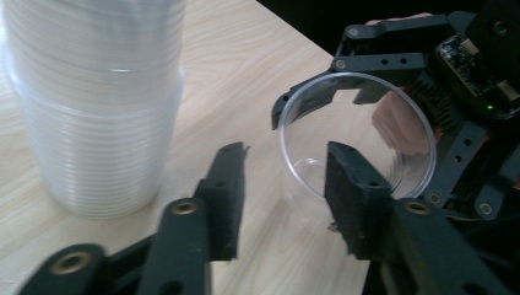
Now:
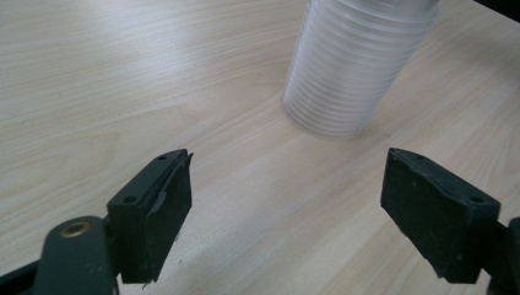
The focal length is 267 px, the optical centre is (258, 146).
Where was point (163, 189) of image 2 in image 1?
on the gripper
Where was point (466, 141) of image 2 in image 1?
[268, 185]
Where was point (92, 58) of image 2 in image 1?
out of view
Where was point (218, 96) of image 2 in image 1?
out of view
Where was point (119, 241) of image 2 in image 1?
on the gripper
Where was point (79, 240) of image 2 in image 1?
on the gripper
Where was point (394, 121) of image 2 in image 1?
[197, 175]
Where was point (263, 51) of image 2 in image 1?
hidden
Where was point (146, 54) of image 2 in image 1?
out of view
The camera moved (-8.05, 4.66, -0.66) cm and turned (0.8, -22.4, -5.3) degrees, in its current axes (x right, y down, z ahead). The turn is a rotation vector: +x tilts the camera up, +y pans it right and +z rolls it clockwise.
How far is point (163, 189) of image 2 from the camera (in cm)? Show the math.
In image 1: it moves with the camera, so can't triangulate
Depth by eye ≈ 7.5 cm
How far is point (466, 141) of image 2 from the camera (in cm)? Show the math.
In image 1: (268, 185)
Lens distortion: small
With the camera's turn undone = (268, 185) rotated by (-0.8, 22.4, 5.3) degrees = (375, 199)
Parallax in x = 375 − 466 = -91 px
Pixels from centre = 375 − 258 = 117 px
Depth = (focal length × move right − pixels from centre × move ahead) ÷ parallax = (267 × (-8.05) − 117 × (-0.66)) ÷ (-91) = (-2149.35 − (-77.22)) ÷ (-91) = -2072.13 ÷ (-91) = 22.8 cm
